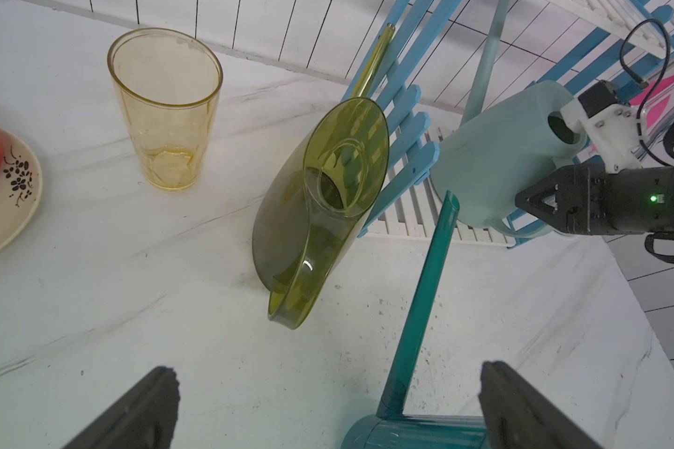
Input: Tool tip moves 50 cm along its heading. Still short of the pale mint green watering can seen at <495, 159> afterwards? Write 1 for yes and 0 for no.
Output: 0
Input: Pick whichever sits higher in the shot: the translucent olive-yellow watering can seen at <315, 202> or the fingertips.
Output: the translucent olive-yellow watering can seen at <315, 202>
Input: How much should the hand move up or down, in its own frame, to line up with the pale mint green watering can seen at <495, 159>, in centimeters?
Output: down 5.1 cm
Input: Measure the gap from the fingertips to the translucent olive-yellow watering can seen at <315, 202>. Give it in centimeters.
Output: 15.7 cm
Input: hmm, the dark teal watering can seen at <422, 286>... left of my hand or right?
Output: right
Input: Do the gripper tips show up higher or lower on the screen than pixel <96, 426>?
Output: higher
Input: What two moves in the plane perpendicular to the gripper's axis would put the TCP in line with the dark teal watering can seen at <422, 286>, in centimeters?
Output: right 8.8 cm, down 8.6 cm
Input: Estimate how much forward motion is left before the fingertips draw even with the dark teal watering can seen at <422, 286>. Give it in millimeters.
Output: 133 mm
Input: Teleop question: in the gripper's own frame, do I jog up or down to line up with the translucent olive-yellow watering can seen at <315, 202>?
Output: down
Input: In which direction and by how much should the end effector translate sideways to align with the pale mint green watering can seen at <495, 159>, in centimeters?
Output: right 22.8 cm
